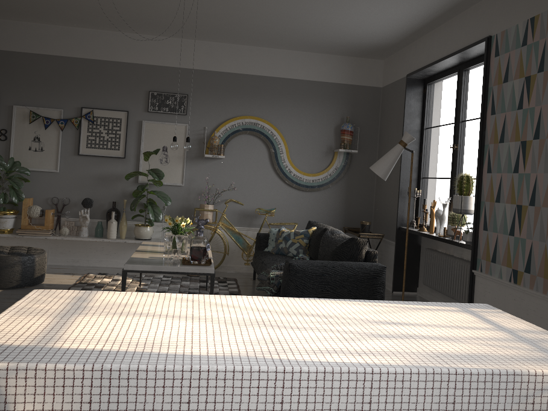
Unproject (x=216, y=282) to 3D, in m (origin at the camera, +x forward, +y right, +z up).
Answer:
(6.23, -0.67, -0.89)

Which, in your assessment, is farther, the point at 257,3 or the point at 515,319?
the point at 257,3

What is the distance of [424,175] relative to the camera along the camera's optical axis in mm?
6315

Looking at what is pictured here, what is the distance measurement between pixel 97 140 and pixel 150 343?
225 inches

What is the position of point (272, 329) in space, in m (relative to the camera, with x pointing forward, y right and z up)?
(1.73, -0.01, -0.39)

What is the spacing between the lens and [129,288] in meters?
5.62

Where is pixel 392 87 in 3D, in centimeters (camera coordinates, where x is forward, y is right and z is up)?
(685, 155, 154)

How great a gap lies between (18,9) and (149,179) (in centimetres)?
245

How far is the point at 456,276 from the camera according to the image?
17.5 ft

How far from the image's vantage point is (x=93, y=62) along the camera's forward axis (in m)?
6.70

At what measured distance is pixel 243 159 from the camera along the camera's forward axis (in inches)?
277

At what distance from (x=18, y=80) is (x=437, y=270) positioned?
18.0 feet

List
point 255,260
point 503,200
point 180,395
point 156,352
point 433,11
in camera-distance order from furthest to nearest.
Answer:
1. point 255,260
2. point 433,11
3. point 503,200
4. point 156,352
5. point 180,395

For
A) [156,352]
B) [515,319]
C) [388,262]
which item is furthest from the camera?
[388,262]

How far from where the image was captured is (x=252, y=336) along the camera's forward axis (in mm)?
1637

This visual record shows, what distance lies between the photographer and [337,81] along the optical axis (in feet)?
23.5

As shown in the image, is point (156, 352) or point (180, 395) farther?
point (156, 352)

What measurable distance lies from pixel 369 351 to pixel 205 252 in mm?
3019

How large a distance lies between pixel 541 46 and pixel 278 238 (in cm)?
335

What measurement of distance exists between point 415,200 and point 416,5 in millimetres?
2368

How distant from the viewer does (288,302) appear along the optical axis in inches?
83.4

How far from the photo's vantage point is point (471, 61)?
206 inches

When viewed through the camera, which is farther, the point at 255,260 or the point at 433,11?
the point at 255,260
